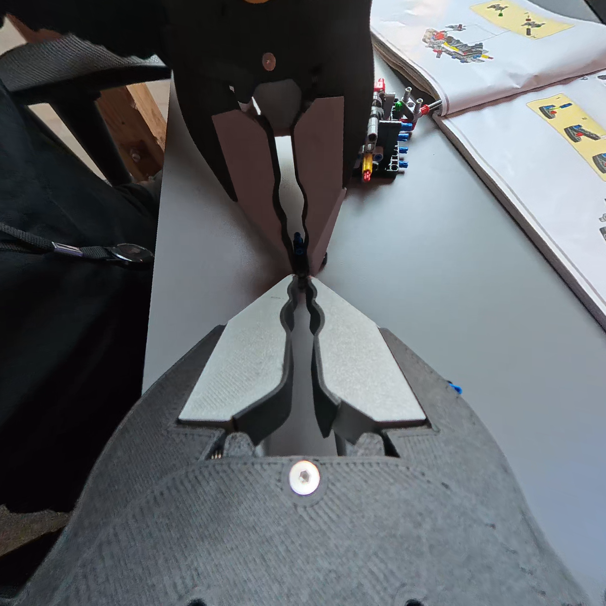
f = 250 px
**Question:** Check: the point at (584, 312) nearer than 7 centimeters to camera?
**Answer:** No.

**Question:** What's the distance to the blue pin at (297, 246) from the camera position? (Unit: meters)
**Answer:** Looks like 0.175 meters.

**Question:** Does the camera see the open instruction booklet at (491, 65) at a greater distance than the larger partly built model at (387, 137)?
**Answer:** Yes.

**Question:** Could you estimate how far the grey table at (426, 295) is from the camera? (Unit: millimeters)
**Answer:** It's about 178 millimeters away.

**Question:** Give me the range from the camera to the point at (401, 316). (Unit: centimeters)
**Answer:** The depth is 17.4 centimeters.

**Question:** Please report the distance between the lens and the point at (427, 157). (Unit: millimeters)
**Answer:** Looks like 224 millimeters.

